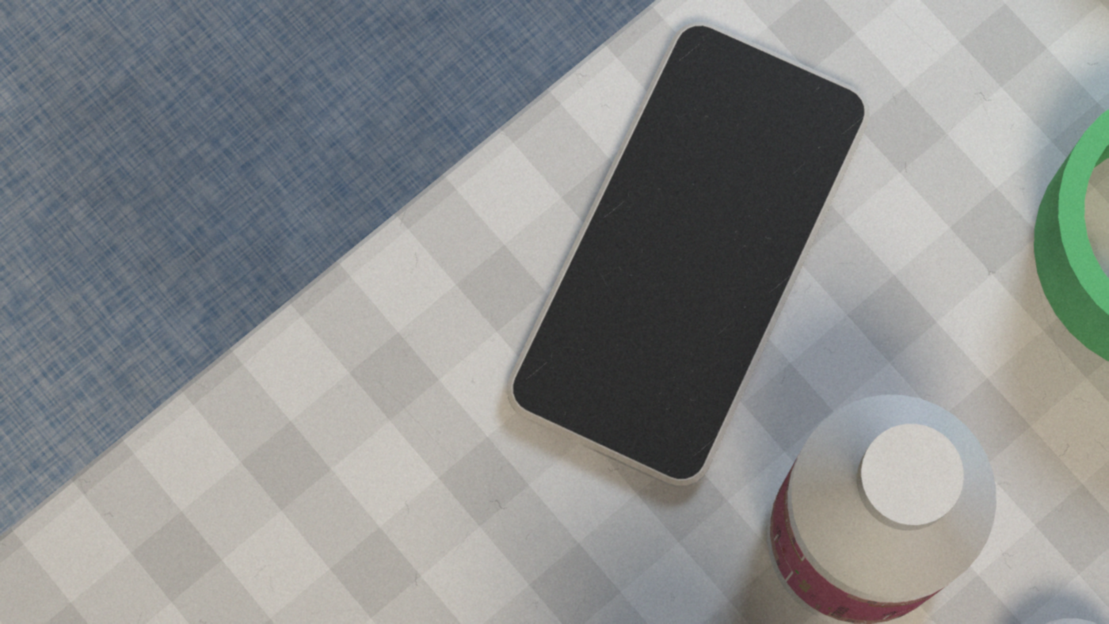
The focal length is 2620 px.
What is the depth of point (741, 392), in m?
0.92
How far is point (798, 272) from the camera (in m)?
0.93
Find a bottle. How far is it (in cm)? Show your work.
Pixel: (881, 510)
Endpoints: (814, 430), (941, 589)
Size in the image = √((941 - 814)² + (589 - 430)²) = 203 px
Physical size ≈ 6.2 cm
Distance = focal length · physical size / size in the image = 2620 · 6.2 / 203 = 80.0 cm
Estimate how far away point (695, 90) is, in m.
0.94
